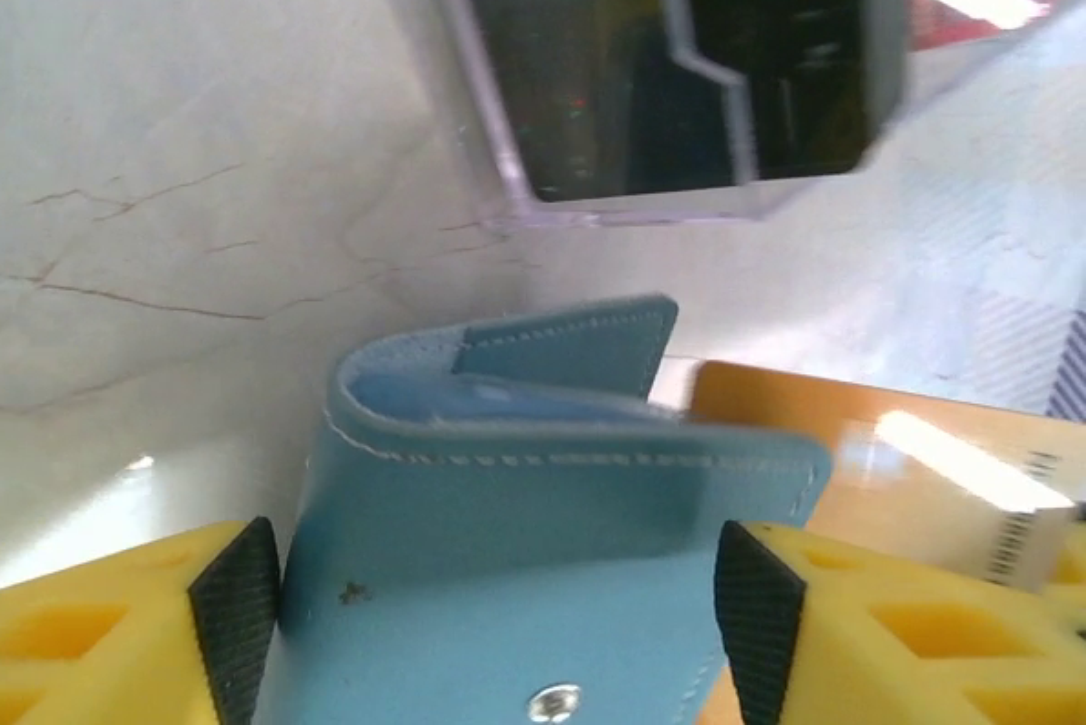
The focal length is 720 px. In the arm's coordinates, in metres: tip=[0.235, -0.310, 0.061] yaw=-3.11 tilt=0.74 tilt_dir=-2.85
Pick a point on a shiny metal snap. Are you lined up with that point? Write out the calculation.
Shiny metal snap: at (564, 696)
Spot straight below the gripper: (497, 560)
Gap right in the picture ≈ 0.012 m
Gap up in the picture ≈ -0.029 m
Picture right, in the arm's axes = (cos(yaw), sin(yaw)) = (cos(-3.11), sin(-3.11)) = (-1.000, -0.032)
Picture up, in the arm's axes = (-sin(yaw), cos(yaw)) = (0.032, -1.000)
Move = gap right · picture right + gap up · picture up = 0.012 · (-1.000, -0.032) + (-0.029) · (0.032, -1.000) = (-0.013, 0.029) m
New position = tip + move = (0.235, -0.310) + (-0.013, 0.029) = (0.222, -0.281) m
Distance to move = √((-0.013)² + 0.029²) = 0.032 m
Lined up (within 0.02 m)? 0.032 ≥ 0.02, so no
